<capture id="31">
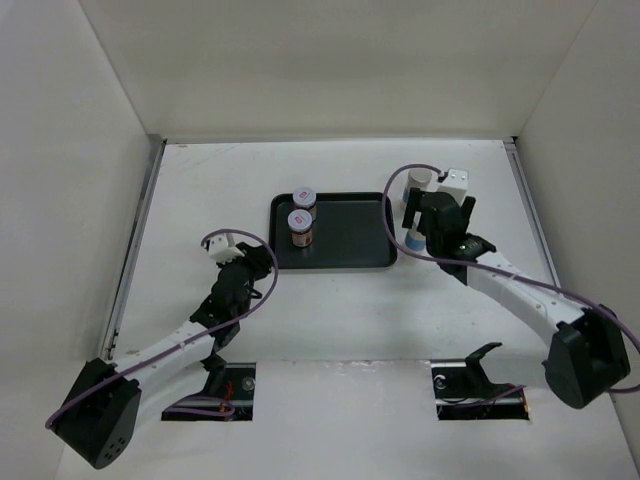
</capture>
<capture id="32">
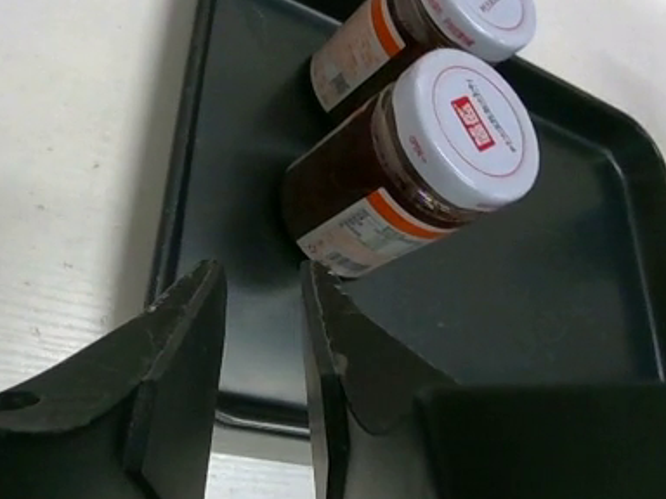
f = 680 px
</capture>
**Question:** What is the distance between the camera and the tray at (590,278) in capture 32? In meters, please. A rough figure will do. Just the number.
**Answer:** 0.42

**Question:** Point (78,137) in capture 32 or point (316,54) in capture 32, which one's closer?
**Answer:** point (78,137) in capture 32

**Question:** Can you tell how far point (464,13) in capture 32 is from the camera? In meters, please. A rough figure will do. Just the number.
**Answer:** 0.26

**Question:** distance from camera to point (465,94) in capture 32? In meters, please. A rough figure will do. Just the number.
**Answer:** 0.24

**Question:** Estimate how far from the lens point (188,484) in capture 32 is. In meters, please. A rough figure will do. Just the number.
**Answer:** 0.11

